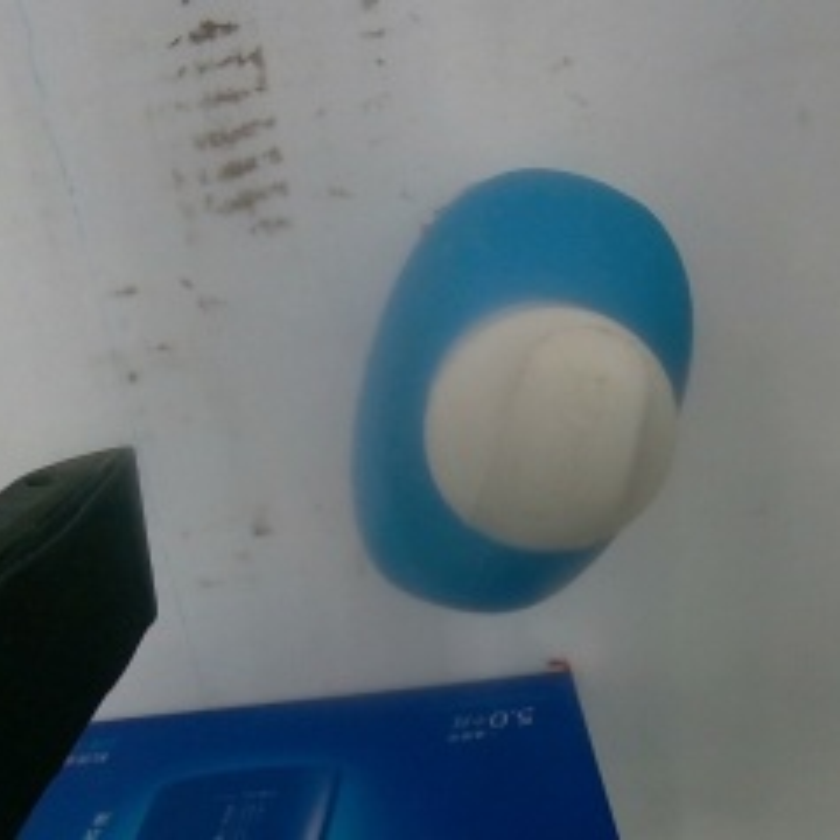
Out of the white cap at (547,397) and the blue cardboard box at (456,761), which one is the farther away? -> blue cardboard box
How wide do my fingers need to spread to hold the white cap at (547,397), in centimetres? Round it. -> 3
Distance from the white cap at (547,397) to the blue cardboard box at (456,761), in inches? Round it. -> 9
